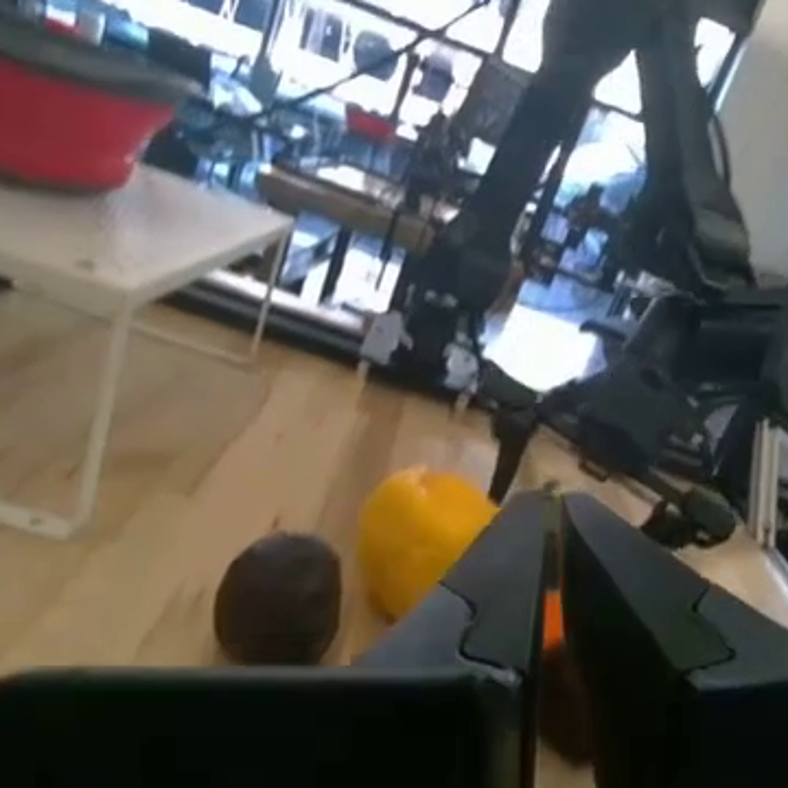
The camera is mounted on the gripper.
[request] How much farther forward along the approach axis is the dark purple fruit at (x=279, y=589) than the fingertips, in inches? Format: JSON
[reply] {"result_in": 6.3}
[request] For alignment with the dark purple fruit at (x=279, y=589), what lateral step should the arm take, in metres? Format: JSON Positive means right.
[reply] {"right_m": -0.103}
